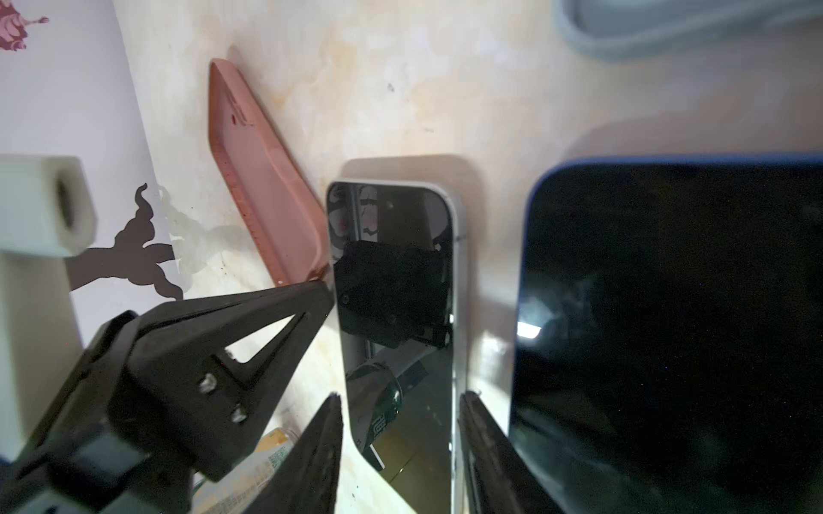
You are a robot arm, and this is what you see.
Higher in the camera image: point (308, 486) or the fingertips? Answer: the fingertips
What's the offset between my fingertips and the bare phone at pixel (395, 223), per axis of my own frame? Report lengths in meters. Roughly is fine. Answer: 0.00 to the left, then 0.05 up, then 0.03 forward
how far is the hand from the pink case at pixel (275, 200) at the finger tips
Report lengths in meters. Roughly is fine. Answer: 0.15
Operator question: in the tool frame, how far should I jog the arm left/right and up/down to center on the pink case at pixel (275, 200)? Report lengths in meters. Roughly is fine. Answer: 0.08 to the left, then 0.03 up
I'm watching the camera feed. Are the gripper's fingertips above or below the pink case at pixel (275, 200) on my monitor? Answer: below
